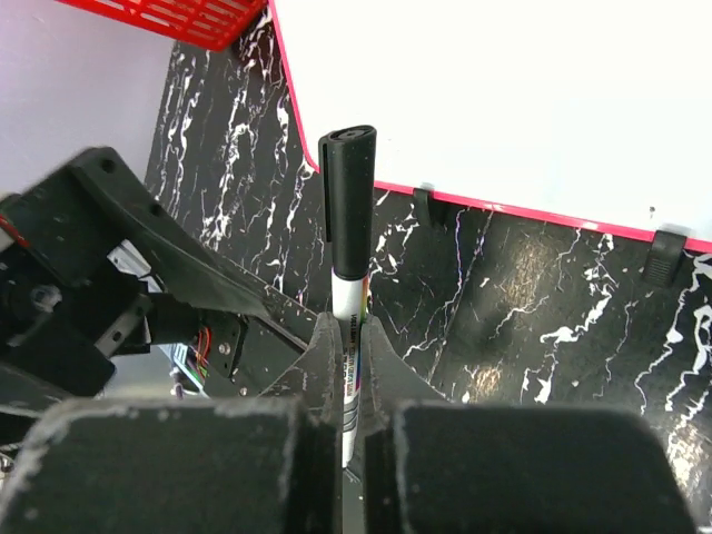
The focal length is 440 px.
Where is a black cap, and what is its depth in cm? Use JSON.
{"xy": [347, 150], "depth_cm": 10.6}
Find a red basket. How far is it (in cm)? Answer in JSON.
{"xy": [208, 25], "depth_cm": 49.9}
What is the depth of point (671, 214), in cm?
20.7
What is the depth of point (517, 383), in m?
0.29
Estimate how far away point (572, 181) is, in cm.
23.3
